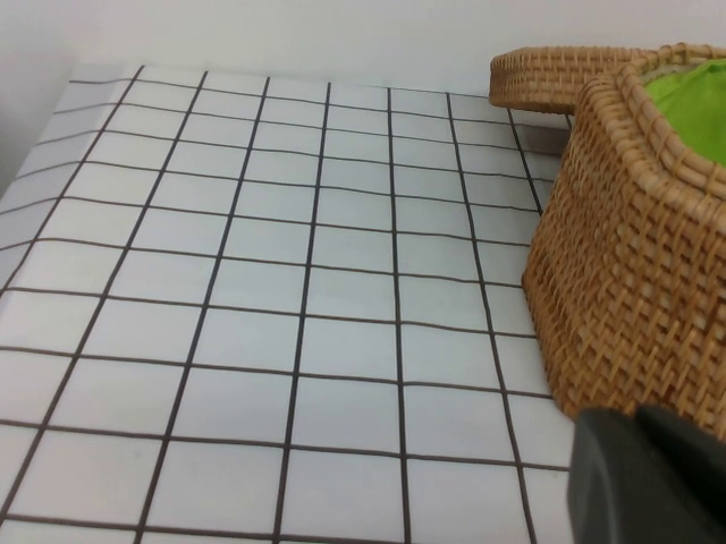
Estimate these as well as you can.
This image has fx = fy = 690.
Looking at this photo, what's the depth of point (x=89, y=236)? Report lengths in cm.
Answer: 45.0 cm
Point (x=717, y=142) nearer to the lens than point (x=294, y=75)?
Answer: Yep
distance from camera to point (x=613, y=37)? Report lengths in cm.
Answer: 63.5 cm
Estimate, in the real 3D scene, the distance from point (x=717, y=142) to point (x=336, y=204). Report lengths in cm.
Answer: 25.2 cm
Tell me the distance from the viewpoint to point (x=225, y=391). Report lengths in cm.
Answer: 36.2 cm
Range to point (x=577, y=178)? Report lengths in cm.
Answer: 36.5 cm
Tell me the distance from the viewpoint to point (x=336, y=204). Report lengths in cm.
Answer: 51.3 cm
